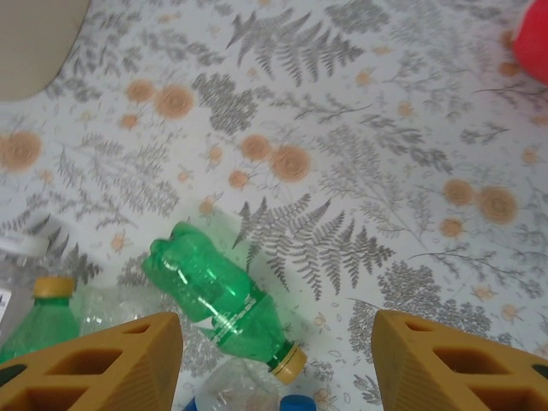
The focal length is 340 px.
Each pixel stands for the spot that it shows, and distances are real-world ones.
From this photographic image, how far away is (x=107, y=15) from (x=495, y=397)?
0.492 meters

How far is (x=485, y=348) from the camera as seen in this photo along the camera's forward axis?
6.9cm

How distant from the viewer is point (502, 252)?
0.332 m

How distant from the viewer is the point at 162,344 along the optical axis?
0.262ft

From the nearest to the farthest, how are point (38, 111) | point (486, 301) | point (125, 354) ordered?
1. point (125, 354)
2. point (486, 301)
3. point (38, 111)

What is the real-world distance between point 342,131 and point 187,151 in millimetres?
167

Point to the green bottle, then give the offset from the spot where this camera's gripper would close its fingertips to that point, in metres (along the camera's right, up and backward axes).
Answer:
[214, 300], offset (-0.048, -0.041, -0.173)

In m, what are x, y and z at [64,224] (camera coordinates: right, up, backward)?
(-0.214, -0.020, -0.341)

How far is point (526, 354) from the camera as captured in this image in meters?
0.067

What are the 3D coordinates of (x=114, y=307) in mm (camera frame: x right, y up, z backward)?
(-150, -96, -313)

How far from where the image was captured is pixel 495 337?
31.3cm

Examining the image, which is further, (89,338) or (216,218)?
(216,218)

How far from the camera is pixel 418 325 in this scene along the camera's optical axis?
0.266 feet

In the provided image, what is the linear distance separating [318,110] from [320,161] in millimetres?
59

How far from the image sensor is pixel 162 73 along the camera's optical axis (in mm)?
381

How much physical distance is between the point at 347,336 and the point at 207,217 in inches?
6.98

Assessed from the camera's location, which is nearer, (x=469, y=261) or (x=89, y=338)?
(x=89, y=338)

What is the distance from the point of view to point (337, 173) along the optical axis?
0.352 m
